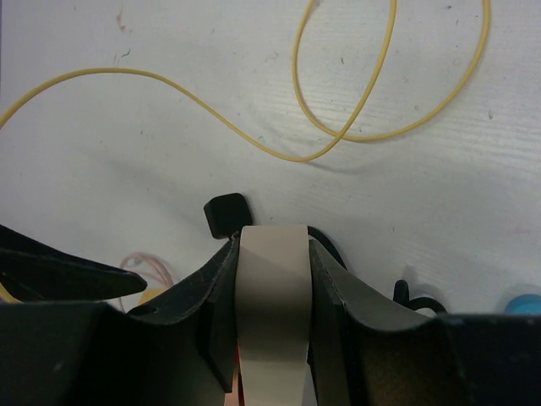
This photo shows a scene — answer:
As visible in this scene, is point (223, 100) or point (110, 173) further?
point (110, 173)

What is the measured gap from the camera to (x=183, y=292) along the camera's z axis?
0.09 metres

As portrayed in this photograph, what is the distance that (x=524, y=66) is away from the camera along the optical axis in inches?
7.57

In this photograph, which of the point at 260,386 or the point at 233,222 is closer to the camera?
the point at 260,386

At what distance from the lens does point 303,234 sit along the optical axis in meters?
0.14

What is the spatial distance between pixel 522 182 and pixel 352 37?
0.15 metres

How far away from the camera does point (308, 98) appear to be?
0.26m

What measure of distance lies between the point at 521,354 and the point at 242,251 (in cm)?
10.7

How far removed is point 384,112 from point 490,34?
0.07 metres

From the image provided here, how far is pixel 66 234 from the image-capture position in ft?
1.52

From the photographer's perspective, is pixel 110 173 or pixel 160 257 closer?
pixel 160 257

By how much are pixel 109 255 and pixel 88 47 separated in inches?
10.07

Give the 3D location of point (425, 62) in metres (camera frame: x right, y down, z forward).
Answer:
(0.098, -0.097, 0.218)

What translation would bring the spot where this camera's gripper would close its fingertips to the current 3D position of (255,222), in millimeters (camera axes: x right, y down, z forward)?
(-18, -5, 149)

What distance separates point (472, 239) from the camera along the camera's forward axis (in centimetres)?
21.3

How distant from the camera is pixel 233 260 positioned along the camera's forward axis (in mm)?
121

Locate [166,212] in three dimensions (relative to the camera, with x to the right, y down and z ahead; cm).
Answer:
(-11.8, 0.5, 35.6)

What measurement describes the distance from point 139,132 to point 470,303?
0.35 meters

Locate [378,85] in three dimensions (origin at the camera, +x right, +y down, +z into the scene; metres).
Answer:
(0.072, -0.087, 0.235)

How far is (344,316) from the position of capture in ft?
0.23

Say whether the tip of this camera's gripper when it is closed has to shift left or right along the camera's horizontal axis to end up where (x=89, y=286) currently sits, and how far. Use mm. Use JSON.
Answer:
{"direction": "left", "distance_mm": 99}

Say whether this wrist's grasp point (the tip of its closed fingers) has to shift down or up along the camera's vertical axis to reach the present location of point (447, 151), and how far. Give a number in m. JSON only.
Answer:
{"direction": "up", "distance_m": 0.055}

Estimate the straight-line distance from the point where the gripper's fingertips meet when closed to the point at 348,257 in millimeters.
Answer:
124

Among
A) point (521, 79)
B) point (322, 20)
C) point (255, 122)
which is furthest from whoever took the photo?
point (255, 122)

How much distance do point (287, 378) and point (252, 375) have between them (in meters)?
0.02

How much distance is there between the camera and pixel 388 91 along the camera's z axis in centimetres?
23.2

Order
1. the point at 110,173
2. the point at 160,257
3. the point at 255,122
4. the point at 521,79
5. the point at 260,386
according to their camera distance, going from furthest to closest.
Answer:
the point at 110,173 > the point at 160,257 > the point at 255,122 > the point at 521,79 > the point at 260,386
